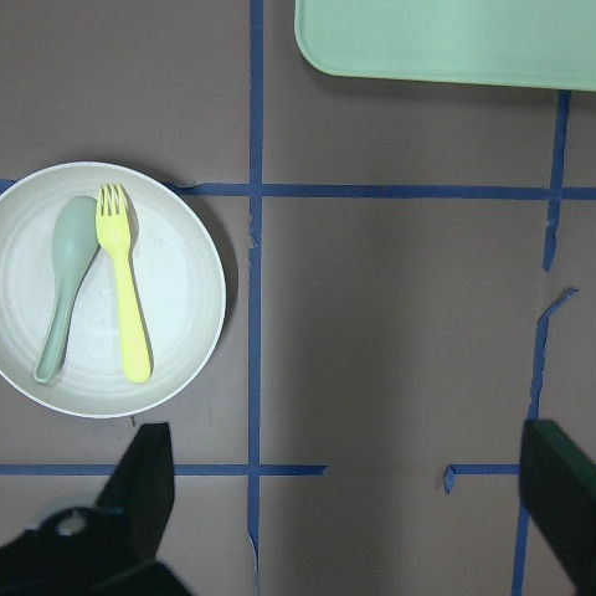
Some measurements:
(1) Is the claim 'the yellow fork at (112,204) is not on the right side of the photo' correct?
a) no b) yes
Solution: b) yes
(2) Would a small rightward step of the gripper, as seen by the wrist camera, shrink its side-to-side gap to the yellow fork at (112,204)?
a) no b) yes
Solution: a) no
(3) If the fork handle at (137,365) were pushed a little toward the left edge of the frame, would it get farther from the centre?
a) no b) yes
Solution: b) yes
